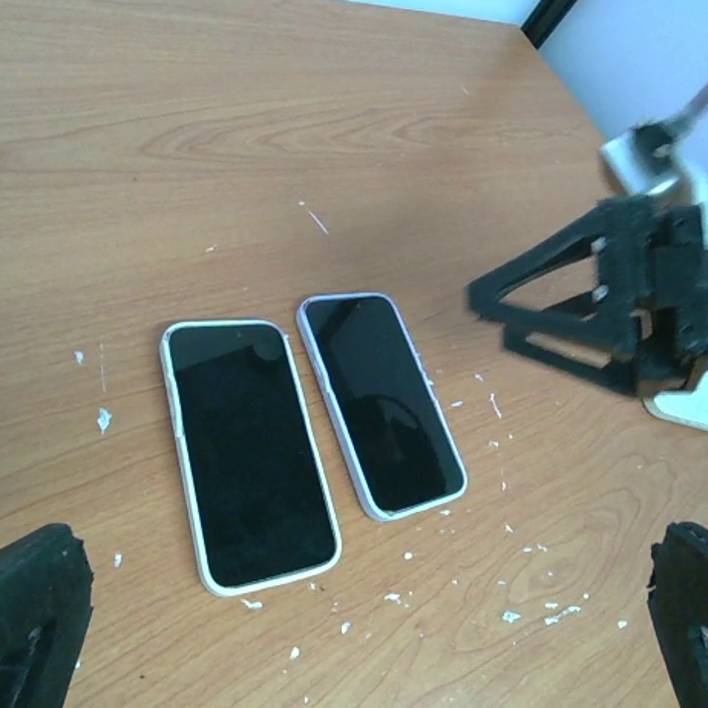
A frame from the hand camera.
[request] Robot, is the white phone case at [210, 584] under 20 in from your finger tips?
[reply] yes
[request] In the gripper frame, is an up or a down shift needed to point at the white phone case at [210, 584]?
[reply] down
